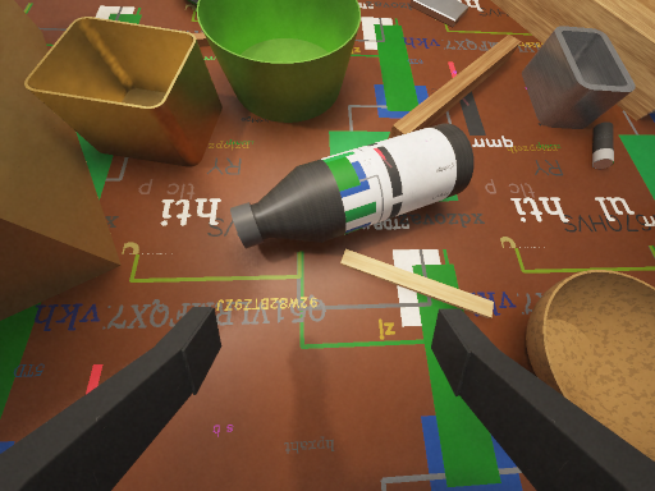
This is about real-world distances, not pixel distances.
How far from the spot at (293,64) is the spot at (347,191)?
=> 110mm
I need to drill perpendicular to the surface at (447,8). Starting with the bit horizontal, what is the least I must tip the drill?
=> 89 deg
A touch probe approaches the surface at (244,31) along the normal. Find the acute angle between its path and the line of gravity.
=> 80 deg
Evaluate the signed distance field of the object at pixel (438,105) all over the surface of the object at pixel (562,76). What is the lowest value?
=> 21mm
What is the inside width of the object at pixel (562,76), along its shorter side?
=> 42mm
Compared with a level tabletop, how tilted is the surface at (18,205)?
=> 90 deg
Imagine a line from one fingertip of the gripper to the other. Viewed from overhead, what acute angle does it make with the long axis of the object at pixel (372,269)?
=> 20 deg
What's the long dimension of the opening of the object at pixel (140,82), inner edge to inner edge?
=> 92mm
